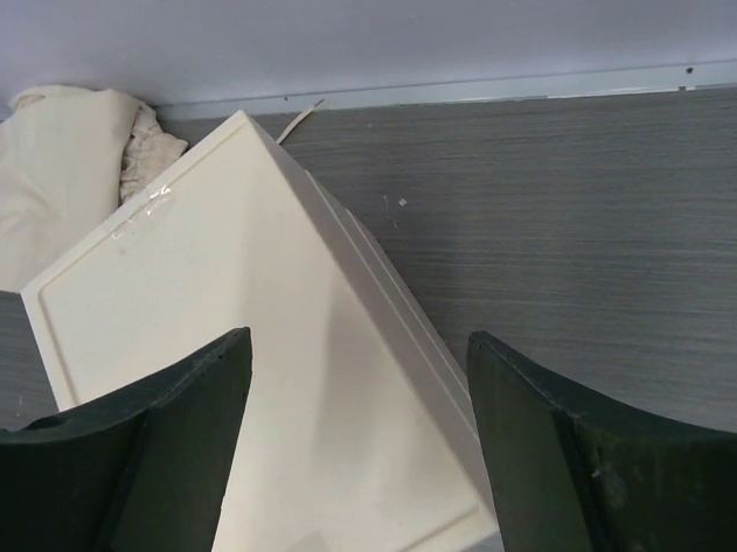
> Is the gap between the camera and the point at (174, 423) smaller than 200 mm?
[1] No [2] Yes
2
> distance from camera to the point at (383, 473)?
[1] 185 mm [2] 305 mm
1
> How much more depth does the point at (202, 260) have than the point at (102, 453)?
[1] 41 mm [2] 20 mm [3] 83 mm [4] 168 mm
4
